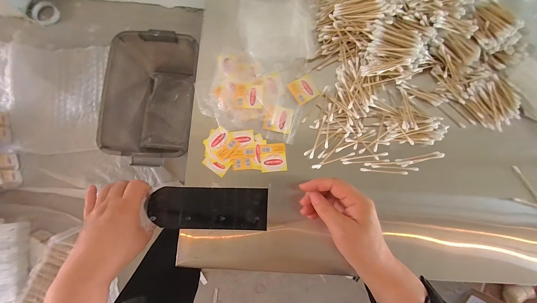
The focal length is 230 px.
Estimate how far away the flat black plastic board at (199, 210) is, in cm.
34.4
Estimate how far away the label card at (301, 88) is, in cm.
36.3
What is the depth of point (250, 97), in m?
0.351
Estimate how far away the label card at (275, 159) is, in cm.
35.6
